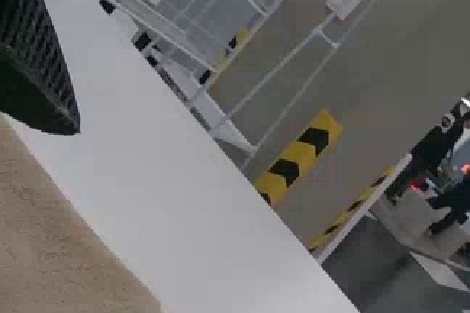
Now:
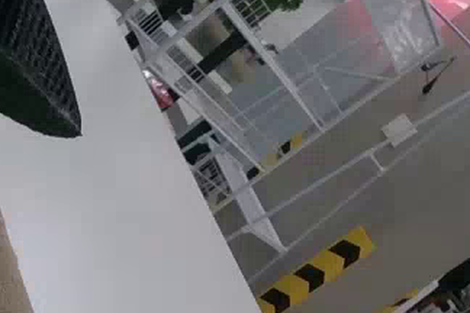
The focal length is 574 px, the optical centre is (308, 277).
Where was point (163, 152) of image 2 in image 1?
[109, 32]
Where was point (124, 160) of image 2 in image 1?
[72, 36]
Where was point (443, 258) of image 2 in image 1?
[413, 125]
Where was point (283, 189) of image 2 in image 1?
[238, 87]
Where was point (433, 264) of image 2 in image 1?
[405, 135]
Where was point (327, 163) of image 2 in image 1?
[277, 51]
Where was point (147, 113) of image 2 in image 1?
out of view
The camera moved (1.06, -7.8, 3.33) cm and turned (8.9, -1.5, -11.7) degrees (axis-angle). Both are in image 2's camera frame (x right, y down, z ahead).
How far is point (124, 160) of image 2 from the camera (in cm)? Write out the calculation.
In image 1: (72, 36)
Lens distortion: too large to triangulate
Depth by eye ≈ 60.6 cm
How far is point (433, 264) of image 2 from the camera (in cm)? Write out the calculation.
In image 1: (405, 135)
Lens distortion: small
Corrected for the turn = (405, 135) rotated by (-8.9, 1.5, 11.7) degrees = (435, 249)
Parallax in y = 249 - 264 = -15 px
Pixels from centre = 249 - 277 = -28 px
Depth = (focal length × move down - pixels from centre × move ahead) / parallax = (574 × (-7.8) - (-28) × 3.33) / (-15) = (-4477.2 - (-93.24)) / (-15) = -4383.96 / (-15) = 292.3 cm
